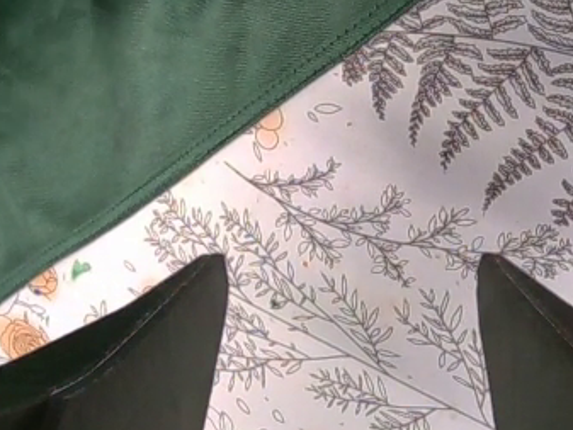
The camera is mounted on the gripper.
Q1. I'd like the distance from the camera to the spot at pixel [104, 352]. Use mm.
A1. 93 mm.

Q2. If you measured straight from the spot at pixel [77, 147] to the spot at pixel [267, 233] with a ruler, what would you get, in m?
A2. 0.085 m.

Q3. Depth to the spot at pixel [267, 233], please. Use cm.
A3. 24.2 cm.

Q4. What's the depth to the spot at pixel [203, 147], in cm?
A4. 24.3 cm.

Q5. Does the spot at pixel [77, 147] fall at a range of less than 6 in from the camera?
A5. No.

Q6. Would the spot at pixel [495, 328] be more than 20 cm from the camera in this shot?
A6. No.

